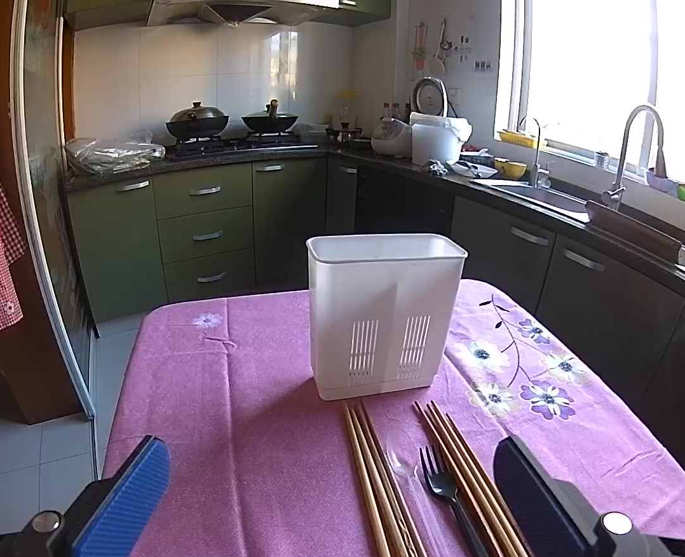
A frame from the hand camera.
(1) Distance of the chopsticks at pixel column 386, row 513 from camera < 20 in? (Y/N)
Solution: Y
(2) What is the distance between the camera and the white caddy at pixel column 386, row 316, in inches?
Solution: Estimated at 14.1 in.
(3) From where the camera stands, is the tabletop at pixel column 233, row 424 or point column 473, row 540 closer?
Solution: I'd say point column 473, row 540.
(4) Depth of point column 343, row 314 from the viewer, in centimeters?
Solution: 34.8 cm or so.
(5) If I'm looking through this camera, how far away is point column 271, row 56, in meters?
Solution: 2.109 m.
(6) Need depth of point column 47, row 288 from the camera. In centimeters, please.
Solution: Close to 97.4 cm.
